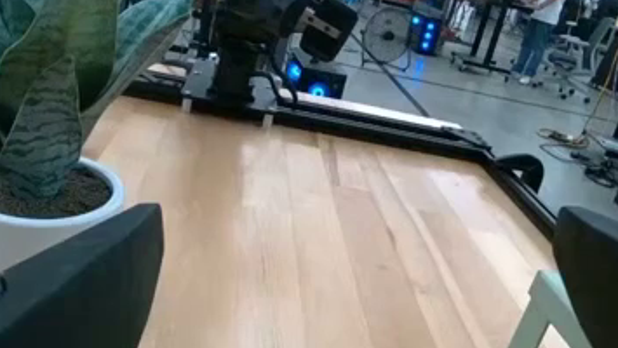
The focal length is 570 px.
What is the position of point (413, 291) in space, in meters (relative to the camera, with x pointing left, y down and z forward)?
(-0.084, 0.094, 0.463)

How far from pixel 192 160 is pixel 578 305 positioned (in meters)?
0.522

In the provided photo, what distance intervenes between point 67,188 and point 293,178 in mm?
298

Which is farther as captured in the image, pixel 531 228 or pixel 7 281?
pixel 531 228

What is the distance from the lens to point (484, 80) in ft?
18.053

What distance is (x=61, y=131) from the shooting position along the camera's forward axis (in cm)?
29.5

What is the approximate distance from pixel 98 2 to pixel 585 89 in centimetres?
582.5

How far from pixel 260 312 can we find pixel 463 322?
0.520ft

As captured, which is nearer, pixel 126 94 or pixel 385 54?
pixel 126 94

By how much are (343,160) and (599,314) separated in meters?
0.602

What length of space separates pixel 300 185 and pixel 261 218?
0.094m

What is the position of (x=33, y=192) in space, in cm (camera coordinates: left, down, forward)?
(15.5, 1.0, 32.0)

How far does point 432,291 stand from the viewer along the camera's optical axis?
470 mm

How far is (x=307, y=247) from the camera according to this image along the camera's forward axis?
1.600 ft

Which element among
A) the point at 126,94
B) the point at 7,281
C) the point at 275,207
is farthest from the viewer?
the point at 126,94

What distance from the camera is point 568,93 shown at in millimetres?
5389

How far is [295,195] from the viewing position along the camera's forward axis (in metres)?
0.576

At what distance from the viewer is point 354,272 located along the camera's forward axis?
1.542 ft

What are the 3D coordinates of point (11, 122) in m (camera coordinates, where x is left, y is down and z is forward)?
(0.156, -0.027, 0.295)

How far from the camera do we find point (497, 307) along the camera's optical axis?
1.543ft

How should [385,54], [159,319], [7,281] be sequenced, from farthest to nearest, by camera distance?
[385,54]
[159,319]
[7,281]

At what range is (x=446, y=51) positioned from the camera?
18.320 feet

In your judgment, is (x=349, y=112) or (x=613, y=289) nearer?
(x=613, y=289)
